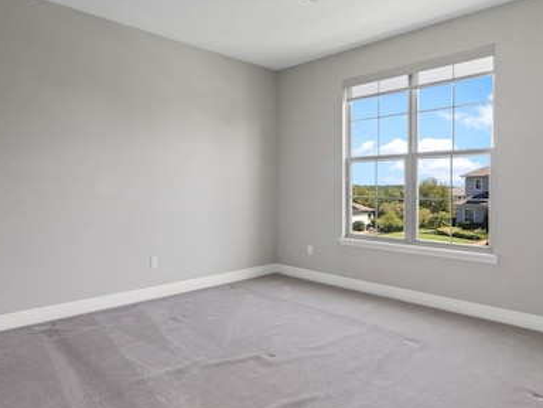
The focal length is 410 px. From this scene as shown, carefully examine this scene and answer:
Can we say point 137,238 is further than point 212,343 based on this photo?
Yes

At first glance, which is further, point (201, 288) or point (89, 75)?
point (201, 288)

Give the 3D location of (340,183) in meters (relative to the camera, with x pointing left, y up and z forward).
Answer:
(-0.81, 0.26, 5.06)

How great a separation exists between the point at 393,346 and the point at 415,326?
55 centimetres

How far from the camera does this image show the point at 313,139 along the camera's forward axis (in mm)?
5265

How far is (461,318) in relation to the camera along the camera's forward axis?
3.98 metres

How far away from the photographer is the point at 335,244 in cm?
508

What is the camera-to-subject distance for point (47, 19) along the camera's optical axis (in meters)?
3.37

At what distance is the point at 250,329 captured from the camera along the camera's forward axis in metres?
3.49

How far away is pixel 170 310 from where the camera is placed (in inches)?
153

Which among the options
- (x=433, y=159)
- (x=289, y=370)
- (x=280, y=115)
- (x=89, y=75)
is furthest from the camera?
(x=280, y=115)

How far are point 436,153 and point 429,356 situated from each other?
2114mm

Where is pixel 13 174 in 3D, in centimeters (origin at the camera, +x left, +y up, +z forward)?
(217, 24, 323)

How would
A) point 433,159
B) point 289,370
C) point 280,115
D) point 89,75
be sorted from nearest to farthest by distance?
point 289,370 → point 89,75 → point 433,159 → point 280,115

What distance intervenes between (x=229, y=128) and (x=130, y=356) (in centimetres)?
303

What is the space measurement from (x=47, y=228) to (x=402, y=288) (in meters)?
3.56

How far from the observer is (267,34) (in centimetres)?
429

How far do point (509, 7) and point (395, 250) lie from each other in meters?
2.47

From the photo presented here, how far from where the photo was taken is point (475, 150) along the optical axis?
4.08 meters

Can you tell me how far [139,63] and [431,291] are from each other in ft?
12.3

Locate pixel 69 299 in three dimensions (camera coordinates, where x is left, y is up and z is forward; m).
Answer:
(1.85, -0.87, 3.63)

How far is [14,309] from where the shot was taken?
3276 mm

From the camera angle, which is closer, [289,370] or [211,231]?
[289,370]
